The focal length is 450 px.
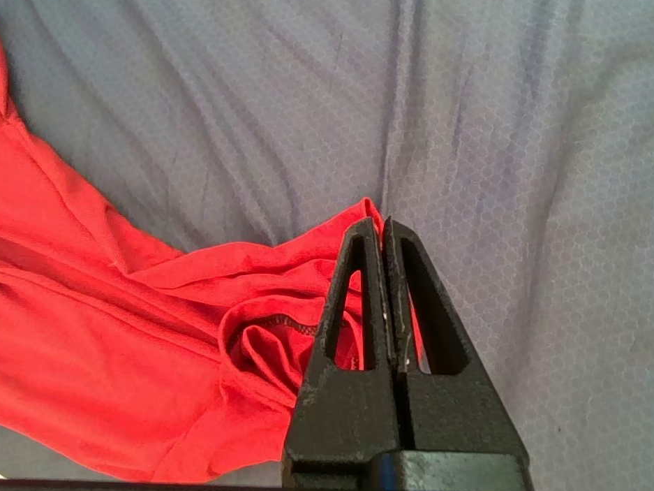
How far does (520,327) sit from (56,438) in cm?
33.9

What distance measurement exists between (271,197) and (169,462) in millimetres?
194

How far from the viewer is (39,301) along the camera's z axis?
356mm

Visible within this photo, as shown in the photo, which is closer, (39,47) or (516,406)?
(516,406)

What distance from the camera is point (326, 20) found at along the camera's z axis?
1.195ft

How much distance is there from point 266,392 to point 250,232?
0.406 feet

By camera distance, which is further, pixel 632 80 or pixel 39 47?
pixel 39 47

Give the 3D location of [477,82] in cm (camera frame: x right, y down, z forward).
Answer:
(11.0, -11.9, 32.4)

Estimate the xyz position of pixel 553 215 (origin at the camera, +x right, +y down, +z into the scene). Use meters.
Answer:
(0.151, -0.020, 0.294)

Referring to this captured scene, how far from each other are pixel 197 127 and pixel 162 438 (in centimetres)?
23.6

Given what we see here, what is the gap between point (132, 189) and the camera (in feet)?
1.219

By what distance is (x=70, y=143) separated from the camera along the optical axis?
0.392m

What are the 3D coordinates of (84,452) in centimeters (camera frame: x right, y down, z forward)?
(-17.5, 14.9, 32.7)

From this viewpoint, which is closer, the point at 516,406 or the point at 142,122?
the point at 516,406

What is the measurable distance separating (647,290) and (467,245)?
0.368ft

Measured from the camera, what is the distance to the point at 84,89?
15.72 inches

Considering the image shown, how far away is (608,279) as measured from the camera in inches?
10.95

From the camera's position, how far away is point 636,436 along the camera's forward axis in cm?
25.4

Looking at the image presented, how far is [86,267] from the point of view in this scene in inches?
13.83

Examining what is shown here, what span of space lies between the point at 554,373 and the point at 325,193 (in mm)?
195

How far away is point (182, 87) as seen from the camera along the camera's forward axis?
380 mm
